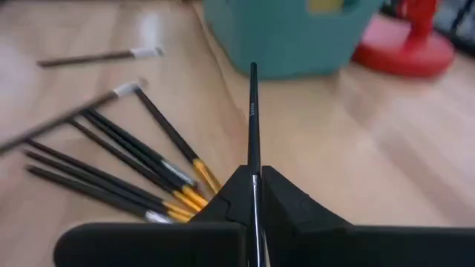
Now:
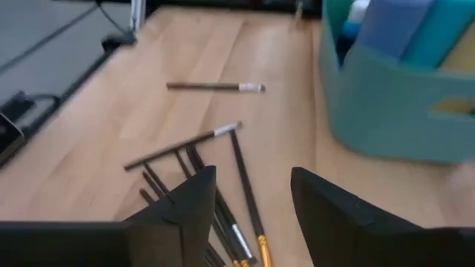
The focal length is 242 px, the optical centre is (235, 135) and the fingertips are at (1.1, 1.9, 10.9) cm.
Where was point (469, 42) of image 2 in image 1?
out of view
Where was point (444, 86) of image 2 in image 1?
out of view
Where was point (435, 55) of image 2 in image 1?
out of view
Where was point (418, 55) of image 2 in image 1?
out of view
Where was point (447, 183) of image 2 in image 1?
[338, 91]
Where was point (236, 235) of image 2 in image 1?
[167, 168]
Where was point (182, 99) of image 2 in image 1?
[63, 73]
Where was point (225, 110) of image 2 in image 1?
[121, 76]
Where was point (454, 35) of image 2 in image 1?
out of view
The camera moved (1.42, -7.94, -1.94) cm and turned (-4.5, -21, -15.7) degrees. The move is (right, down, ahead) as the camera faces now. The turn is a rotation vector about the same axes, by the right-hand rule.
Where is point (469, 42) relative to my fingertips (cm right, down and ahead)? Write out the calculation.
In image 1: out of view, so can't triangulate
Estimated depth ≈ 21.3 cm
Right of the camera ≈ 20.9 cm
Down from the camera ≈ -8.3 cm
Offset = (right, down, depth) - fingertips = (20.9, -8.3, 21.3) - (1.1, 1.9, 10.9) = (19.8, -10.2, 10.4) cm
Between the fingers? no
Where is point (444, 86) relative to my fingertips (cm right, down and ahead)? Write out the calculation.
In image 1: out of view, so can't triangulate
Estimated depth ≈ 16.8 cm
Right of the camera ≈ 14.8 cm
Down from the camera ≈ -3.5 cm
Offset = (right, down, depth) - fingertips = (14.8, -3.5, 16.8) - (1.1, 1.9, 10.9) = (13.7, -5.4, 5.9) cm
Between the fingers? no
